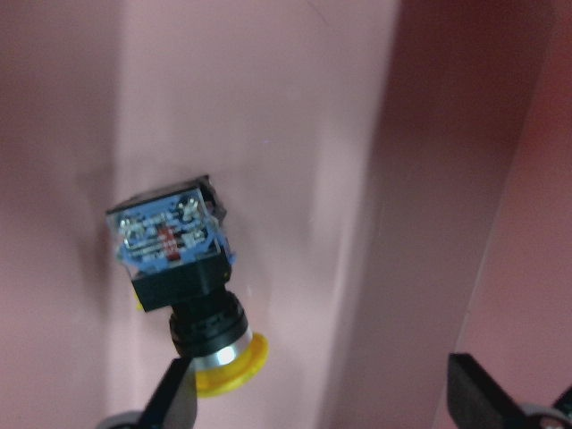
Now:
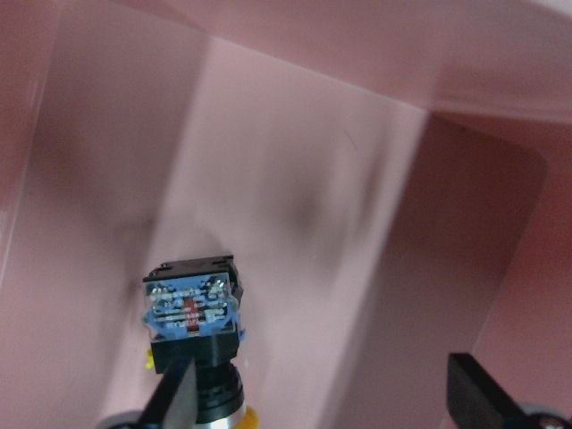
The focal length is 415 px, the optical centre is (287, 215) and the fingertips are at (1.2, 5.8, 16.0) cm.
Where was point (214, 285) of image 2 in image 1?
[188, 206]
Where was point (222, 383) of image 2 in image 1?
[219, 311]
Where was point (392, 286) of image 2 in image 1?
[392, 185]
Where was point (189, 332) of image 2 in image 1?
[171, 261]
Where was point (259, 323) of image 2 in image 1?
[251, 245]
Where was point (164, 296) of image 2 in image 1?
[133, 227]
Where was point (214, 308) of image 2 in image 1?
[191, 231]
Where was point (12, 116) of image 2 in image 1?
out of view
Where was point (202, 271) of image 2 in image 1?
[169, 192]
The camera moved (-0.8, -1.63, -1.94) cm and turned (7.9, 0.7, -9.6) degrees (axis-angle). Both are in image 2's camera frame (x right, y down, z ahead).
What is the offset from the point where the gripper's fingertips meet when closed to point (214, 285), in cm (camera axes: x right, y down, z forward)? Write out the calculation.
Same point in image 1: (188, 206)
Lens distortion: small
With the camera's turn undone = (188, 206) rotated by (-7.9, -0.7, 9.6) degrees = (180, 246)
Shift in y = 246 − 285 = -39 px
Pixels from centre = 246 − 215 = 31 px
Depth = (focal length × move down − pixels from centre × move ahead) ÷ shift = (415 × (-1.63) − 31 × (-1.94)) ÷ (-39) = (-676.45 − (-60.14)) ÷ (-39) = -616.31 ÷ (-39) = 15.8 cm
Right of the camera = (x − centre x) × depth ÷ focal length = (214 − 287) × 15.8 ÷ 415 = -2.8 cm
Down from the camera = (y − centre y) × depth ÷ focal length = (285 − 215) × 15.8 ÷ 415 = 2.7 cm
From the fingertips = (right, down, depth) − fingertips = (-2.8, 2.7, 15.8) − (1.2, 5.8, 16.0) = (-4.0, -3.1, -0.2) cm
Between the fingers? no
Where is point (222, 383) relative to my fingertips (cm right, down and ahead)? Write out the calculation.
Same point in image 1: (219, 311)
Lens distortion: small
With the camera's turn undone = (219, 311) rotated by (-7.9, -0.7, 9.6) degrees = (190, 360)
Shift in x = 190 − 222 = -32 px
Pixels from centre = 190 − 287 = -97 px
Depth = (focal length × move right − pixels from centre × move ahead) ÷ shift = (415 × (-0.8) − (-97) × (-1.94)) ÷ (-32) = (-332 − 188.18) ÷ (-32) = -520.18 ÷ (-32) = 16.3 cm
Right of the camera = (x − centre x) × depth ÷ focal length = (222 − 287) × 16.3 ÷ 415 = -2.6 cm
Down from the camera = (y − centre y) × depth ÷ focal length = (383 − 215) × 16.3 ÷ 415 = 6.6 cm
From the fingertips = (right, down, depth) − fingertips = (-2.6, 6.6, 16.3) − (1.2, 5.8, 16.0) = (-3.8, 0.8, 0.3) cm
Between the fingers? maybe
